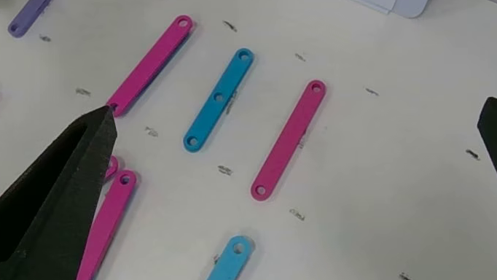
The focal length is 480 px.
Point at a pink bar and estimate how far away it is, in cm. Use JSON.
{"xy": [310, 100], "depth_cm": 44.8}
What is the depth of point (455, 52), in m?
0.462
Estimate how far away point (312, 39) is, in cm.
48.1
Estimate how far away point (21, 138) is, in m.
0.465
